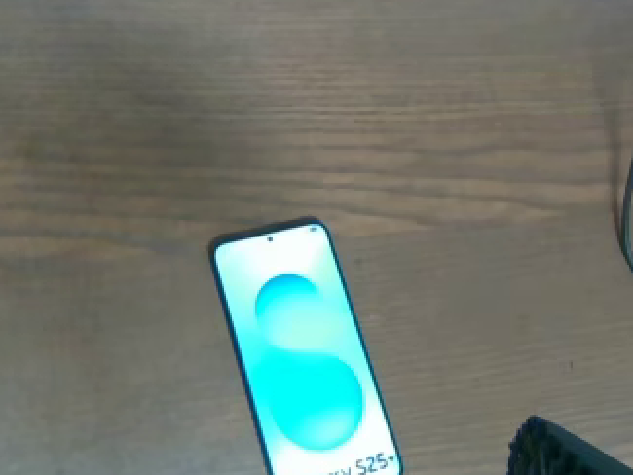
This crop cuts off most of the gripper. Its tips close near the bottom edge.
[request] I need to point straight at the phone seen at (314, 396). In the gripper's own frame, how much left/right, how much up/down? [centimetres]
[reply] 4.6 to the right and 17.2 down
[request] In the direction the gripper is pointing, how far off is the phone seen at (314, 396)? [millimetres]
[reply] 211
